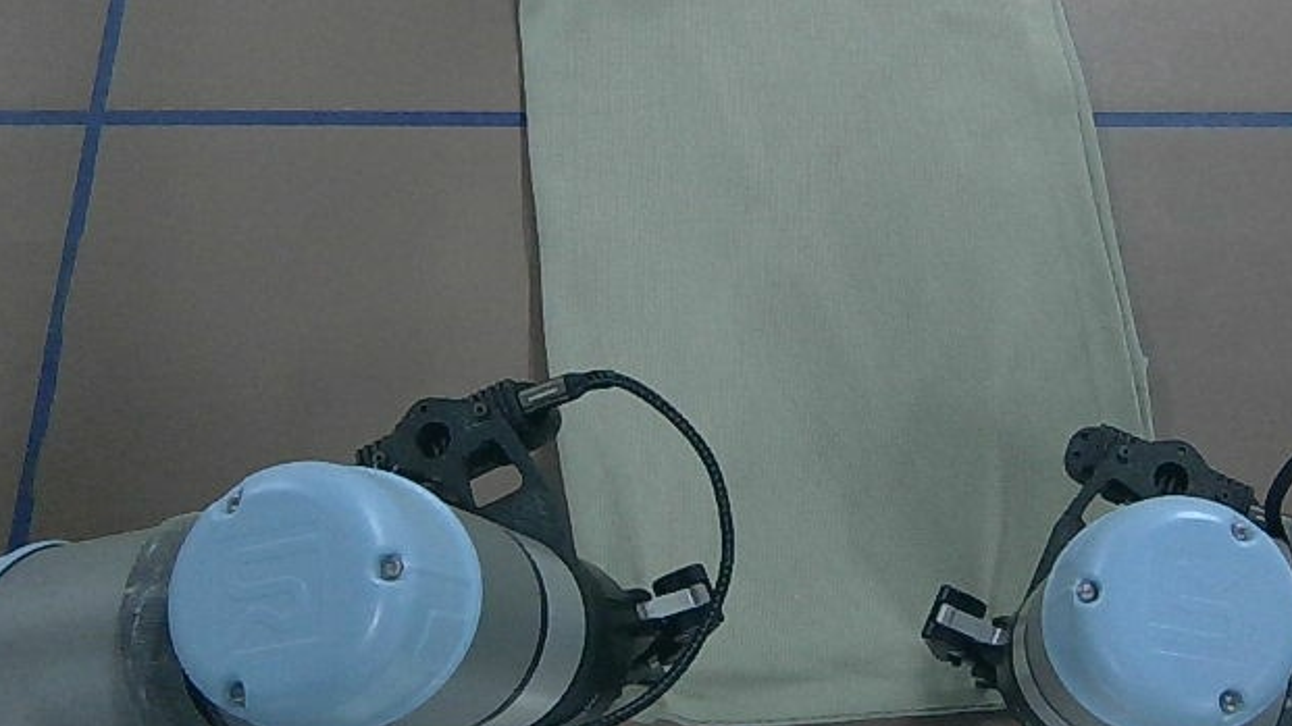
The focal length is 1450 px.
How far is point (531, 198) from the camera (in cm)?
87.0
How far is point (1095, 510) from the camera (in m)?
0.815
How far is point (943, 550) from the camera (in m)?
0.795
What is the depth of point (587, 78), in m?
0.898
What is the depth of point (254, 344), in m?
0.849
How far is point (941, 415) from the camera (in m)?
0.827
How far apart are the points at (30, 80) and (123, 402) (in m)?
0.226
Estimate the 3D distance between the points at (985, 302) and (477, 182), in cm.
31.6
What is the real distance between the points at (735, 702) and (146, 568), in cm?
39.7
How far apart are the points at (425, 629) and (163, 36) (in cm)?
63.7
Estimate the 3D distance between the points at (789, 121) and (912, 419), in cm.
20.0
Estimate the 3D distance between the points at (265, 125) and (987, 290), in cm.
45.1
